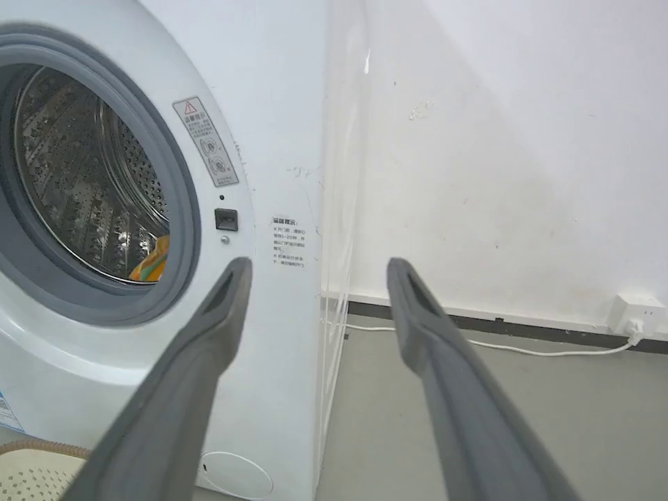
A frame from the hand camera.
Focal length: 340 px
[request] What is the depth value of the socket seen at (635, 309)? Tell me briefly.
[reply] 820 millimetres from the camera.
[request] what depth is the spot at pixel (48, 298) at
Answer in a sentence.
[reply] I'd say 419 millimetres.
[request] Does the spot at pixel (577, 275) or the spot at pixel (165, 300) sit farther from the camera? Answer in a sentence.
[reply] The spot at pixel (577, 275), it's more distant.
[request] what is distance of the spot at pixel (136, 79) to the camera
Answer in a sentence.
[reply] I'd say 283 millimetres.
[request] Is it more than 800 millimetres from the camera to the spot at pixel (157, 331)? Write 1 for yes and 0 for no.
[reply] 0
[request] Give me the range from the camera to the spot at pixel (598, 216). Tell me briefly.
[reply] Depth: 775 millimetres.
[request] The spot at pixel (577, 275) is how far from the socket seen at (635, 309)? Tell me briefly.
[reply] approx 149 millimetres
